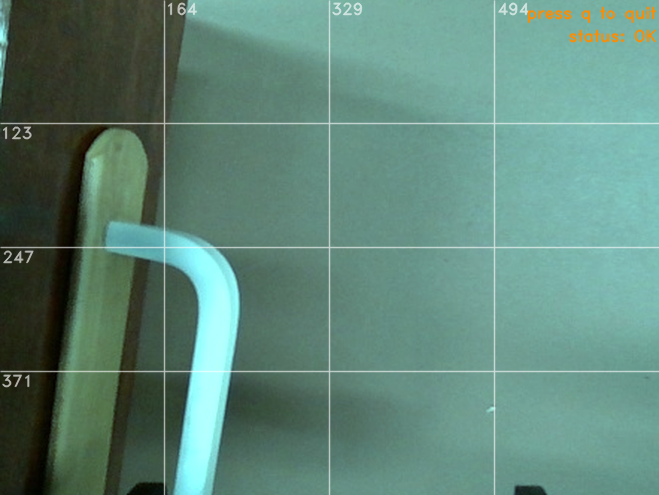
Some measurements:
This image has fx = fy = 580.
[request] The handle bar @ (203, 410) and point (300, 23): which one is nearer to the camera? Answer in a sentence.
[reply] That's the handle bar @ (203, 410).
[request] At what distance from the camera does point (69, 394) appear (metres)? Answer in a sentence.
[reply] I'd estimate 0.145 m.
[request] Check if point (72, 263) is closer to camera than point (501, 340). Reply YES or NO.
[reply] YES
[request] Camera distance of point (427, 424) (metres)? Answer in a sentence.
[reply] The depth is 0.279 m.
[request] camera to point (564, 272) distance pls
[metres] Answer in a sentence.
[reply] It's about 0.269 m away.
